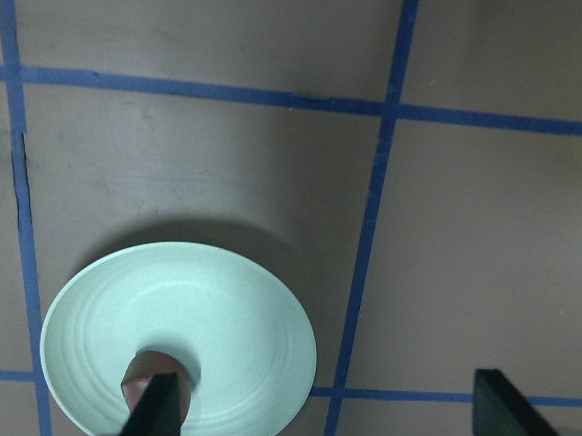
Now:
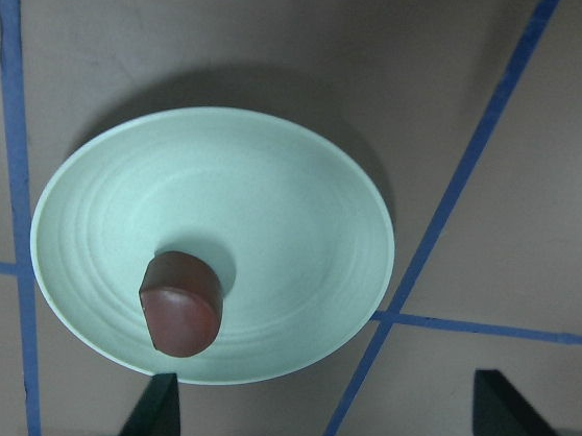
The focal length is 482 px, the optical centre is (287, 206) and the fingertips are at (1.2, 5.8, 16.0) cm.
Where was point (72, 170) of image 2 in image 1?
[67, 294]
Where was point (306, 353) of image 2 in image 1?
[267, 428]
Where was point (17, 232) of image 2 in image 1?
[33, 346]
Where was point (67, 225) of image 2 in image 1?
[67, 337]
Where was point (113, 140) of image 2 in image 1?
[94, 270]
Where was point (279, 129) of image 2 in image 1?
[210, 252]
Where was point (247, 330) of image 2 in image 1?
[219, 413]
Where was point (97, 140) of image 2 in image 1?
[83, 271]
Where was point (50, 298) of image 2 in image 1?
[57, 396]
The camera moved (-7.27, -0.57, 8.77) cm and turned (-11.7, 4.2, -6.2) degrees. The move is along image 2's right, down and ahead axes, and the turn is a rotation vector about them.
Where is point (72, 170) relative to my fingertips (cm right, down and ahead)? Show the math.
Same point in image 1: (67, 294)
Lens distortion: small
Corrected for the turn = (67, 294) rotated by (11.7, -4.2, 6.2) degrees = (22, 169)
Shift in x = 22 - 72 = -50 px
Pixels from centre = 22 - 287 = -265 px
Depth = (focal length · move right - pixels from centre · move ahead) / shift = (482 · (-7.27) - (-265) · 8.77) / (-50) = (-3504.14 - (-2324.05)) / (-50) = -1180.09 / (-50) = 23.6 cm
Right of the camera = (x - centre x) · depth / focal length = (72 - 287) · 23.6 / 482 = -10.5 cm
Down from the camera = (y - centre y) · depth / focal length = (170 - 206) · 23.6 / 482 = -1.8 cm
Offset = (right, down, depth) - fingertips = (-10.5, -1.8, 23.6) - (1.2, 5.8, 16.0) = (-11.7, -7.6, 7.6) cm
Between the fingers? no
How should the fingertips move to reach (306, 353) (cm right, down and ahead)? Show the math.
Same point in image 1: (267, 428)
Lens distortion: small
Corrected for the turn = (267, 428) rotated by (11.7, -4.2, 6.2) degrees = (217, 314)
Shift in x = 217 - 306 = -89 px
Pixels from centre = 217 - 287 = -70 px
Depth = (focal length · move right - pixels from centre · move ahead) / shift = (482 · (-7.27) - (-70) · 8.77) / (-89) = (-3504.14 - (-613.9)) / (-89) = -2890.24 / (-89) = 32.5 cm
Right of the camera = (x - centre x) · depth / focal length = (306 - 287) · 32.5 / 482 = 1.3 cm
Down from the camera = (y - centre y) · depth / focal length = (353 - 206) · 32.5 / 482 = 9.9 cm
Offset = (right, down, depth) - fingertips = (1.3, 9.9, 32.5) - (1.2, 5.8, 16.0) = (0.1, 4.1, 16.5) cm
Between the fingers? no
